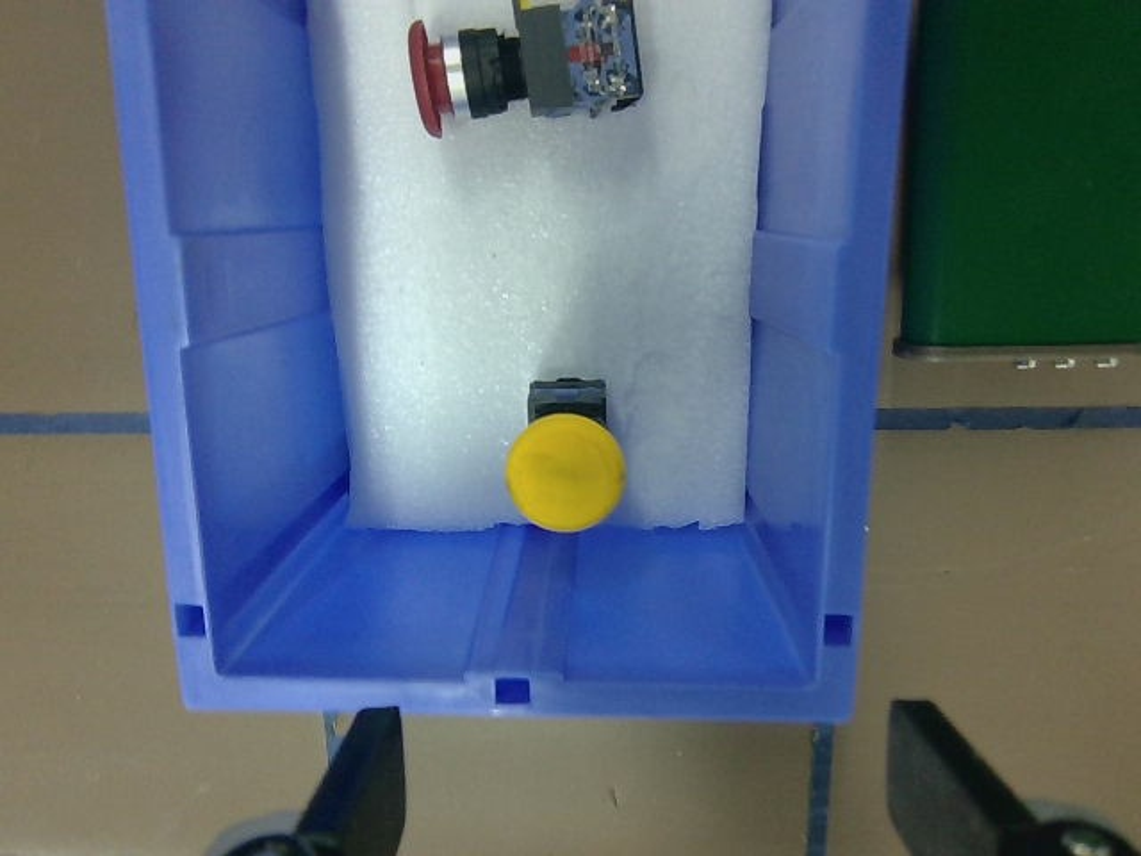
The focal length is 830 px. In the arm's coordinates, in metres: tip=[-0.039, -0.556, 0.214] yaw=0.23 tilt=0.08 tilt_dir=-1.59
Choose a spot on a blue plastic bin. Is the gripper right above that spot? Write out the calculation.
Blue plastic bin: at (252, 357)
Going straight down, the gripper lands at: (617, 485)
Gap right in the image ≈ -0.118 m
Gap up in the image ≈ 0.063 m
Image right, in the arm's axes = (cos(yaw), sin(yaw)) = (cos(0.23), sin(0.23)) = (0.974, 0.228)
Image up, in the arm's axes = (-sin(yaw), cos(yaw)) = (-0.228, 0.974)
Move = gap right * image right + gap up * image up = -0.118 * (0.974, 0.228) + 0.063 * (-0.228, 0.974) = (-0.129, 0.034) m
Goal = tip + move = (-0.039, -0.556) + (-0.129, 0.034) = (-0.168, -0.522) m
Distance to move = sqrt((-0.129)^2 + 0.034^2) = 0.133 m
Lined up (within 0.02 m)? 0.133 >= 0.02, so no
